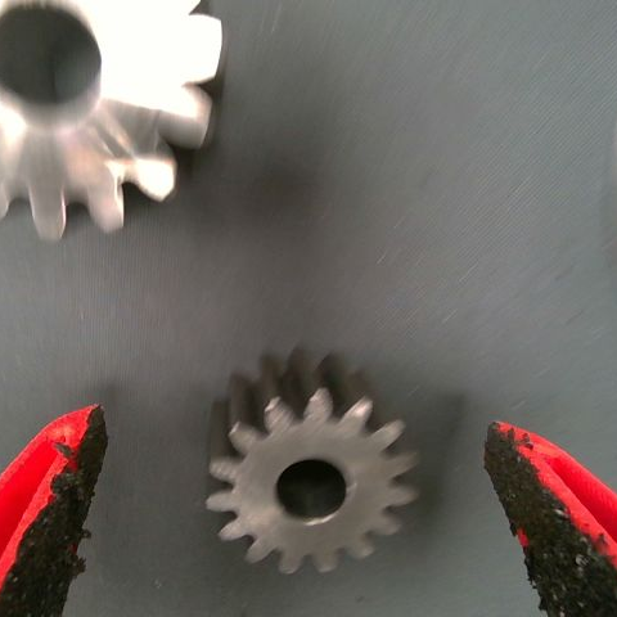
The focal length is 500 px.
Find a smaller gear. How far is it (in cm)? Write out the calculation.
Position in the image: (311, 487)
Opposite edges: (211, 457), (410, 467)
Apparent span = √((410 - 211)² + (467 - 457)²) = 199 px
Actual span ≈ 4.0 cm
Distance = focal length · actual span / apparent span = 500 · 4.0 / 199 = 10.1 cm
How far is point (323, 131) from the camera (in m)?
0.105
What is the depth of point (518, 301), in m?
0.118
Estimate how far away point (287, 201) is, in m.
0.108
